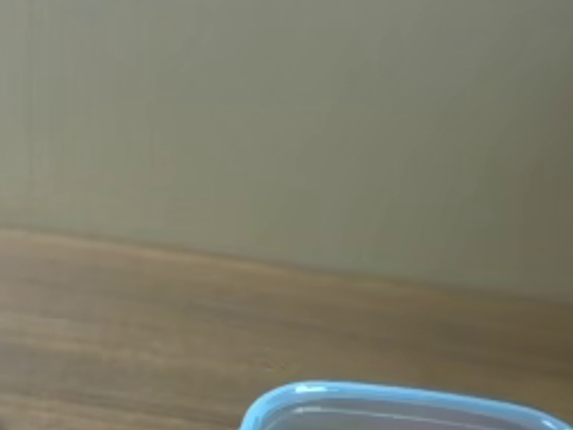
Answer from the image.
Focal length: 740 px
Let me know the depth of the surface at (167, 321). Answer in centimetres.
51.6 centimetres.

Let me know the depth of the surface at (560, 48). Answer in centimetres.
57.2 centimetres.

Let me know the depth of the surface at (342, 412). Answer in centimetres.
33.0 centimetres.

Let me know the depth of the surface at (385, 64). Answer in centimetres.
58.2 centimetres.

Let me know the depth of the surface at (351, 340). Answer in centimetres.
52.9 centimetres.

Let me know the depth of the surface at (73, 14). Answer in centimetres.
58.2 centimetres.

